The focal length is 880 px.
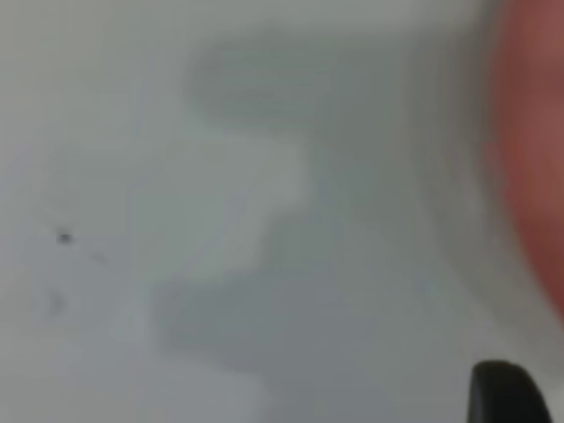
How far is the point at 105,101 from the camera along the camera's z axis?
27.3cm

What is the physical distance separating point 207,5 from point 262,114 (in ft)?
0.120

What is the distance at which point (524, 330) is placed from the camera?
266 millimetres

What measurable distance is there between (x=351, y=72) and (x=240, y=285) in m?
0.074

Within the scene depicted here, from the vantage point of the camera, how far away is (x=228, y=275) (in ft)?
0.897

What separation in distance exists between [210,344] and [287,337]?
0.94 inches

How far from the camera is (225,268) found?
10.76 inches

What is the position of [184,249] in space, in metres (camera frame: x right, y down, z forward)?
(-0.030, 0.012, 0.274)

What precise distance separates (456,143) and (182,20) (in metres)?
0.091

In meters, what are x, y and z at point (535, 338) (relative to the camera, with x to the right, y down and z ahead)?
(0.077, 0.039, 0.266)

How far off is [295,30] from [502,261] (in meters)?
0.094

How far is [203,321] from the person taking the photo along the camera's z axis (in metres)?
0.275

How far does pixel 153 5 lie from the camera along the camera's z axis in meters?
0.270

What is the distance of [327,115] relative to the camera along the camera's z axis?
268mm

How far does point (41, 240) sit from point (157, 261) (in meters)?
0.037

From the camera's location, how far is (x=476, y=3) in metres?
0.262

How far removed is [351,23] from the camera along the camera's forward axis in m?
0.265

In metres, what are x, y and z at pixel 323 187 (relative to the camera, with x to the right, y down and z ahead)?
(0.013, -0.007, 0.269)
